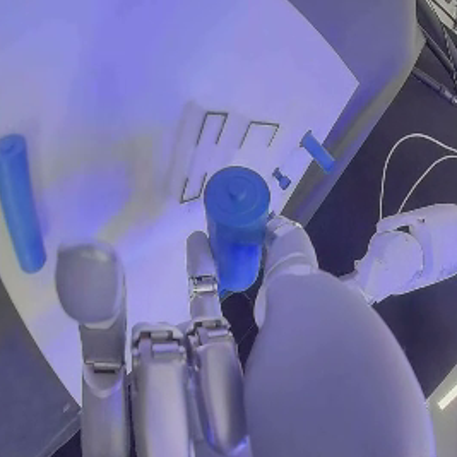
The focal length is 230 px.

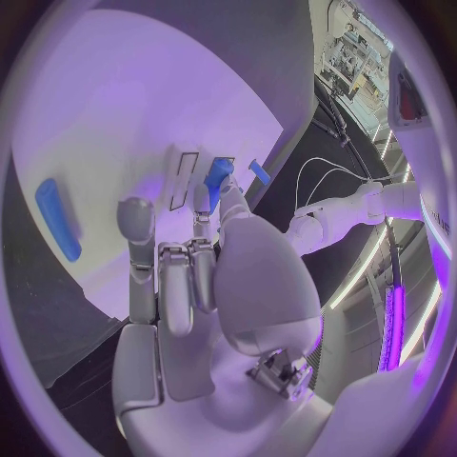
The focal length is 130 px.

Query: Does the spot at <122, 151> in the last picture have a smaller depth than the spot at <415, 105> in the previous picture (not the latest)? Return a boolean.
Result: true
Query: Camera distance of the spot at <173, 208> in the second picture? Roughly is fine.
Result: 135 mm
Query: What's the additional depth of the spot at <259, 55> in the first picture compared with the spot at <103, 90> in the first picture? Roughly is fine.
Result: 50 mm
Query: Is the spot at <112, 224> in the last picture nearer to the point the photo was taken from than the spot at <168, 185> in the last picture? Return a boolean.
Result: true
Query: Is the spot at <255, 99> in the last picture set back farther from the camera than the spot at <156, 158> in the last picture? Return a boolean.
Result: true
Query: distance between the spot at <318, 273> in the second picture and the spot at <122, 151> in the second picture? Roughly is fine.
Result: 1201 mm
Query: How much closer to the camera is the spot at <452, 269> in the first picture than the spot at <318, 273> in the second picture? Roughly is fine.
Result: 585 mm
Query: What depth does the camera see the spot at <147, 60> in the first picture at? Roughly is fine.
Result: 94 mm
